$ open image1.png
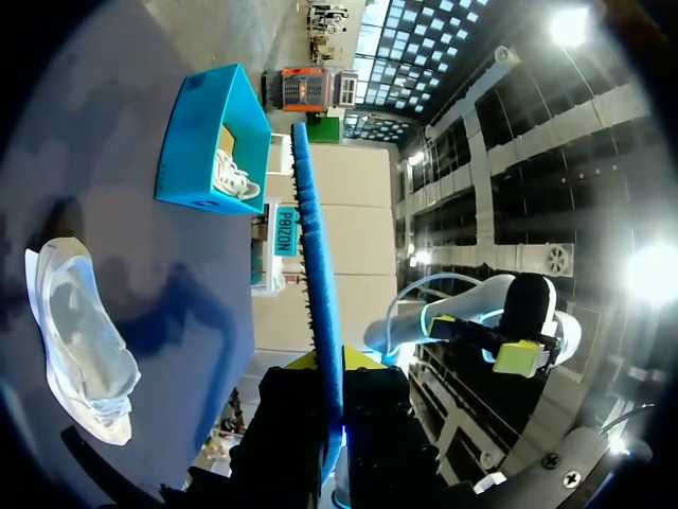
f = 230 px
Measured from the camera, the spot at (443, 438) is 14.5 ft away.
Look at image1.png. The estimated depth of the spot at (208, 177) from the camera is 1.0 ft.
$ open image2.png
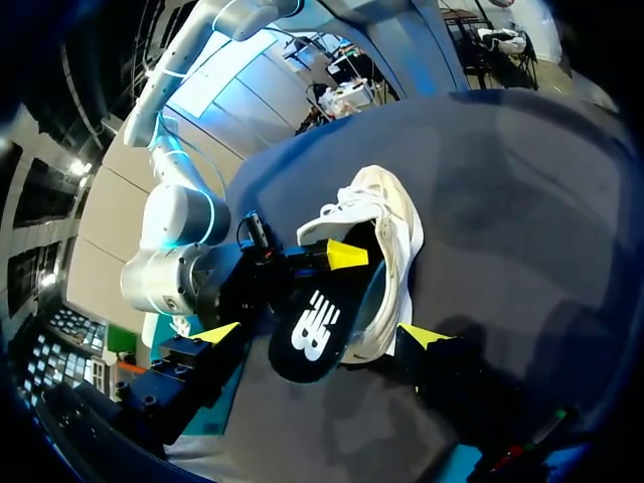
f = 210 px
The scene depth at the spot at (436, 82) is 1.7 ft.
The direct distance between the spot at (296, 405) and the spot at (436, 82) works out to 3.3 ft.
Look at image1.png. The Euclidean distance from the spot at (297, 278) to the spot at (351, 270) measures 2.0 ft.
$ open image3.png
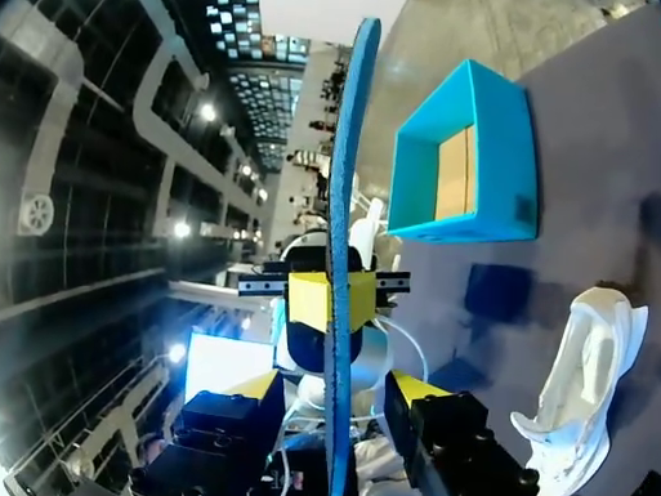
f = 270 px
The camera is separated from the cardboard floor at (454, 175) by 2.0 ft.
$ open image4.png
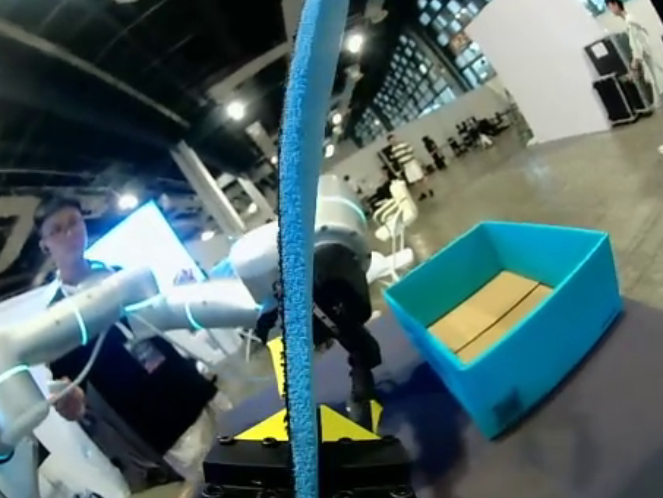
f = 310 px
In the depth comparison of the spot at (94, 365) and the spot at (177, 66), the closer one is the spot at (94, 365).
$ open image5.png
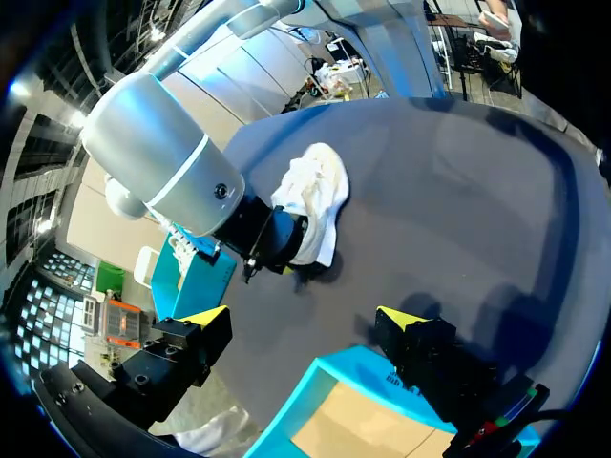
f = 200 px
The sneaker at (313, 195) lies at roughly 1.2 ft from the camera.
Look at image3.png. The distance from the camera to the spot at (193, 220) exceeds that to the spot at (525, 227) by 20.6 ft.
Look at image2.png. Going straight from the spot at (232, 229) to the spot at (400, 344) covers 2.3 ft.
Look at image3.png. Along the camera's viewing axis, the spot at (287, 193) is 23.6 ft out.
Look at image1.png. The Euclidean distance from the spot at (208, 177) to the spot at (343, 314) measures 6.8 ft.
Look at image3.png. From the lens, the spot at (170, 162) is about 17.5 ft away.
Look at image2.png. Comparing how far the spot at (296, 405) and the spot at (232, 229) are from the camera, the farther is the spot at (232, 229).
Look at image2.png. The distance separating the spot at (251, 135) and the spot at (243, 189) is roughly 5.4 ft.
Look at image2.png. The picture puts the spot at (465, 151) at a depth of 0.9 ft.
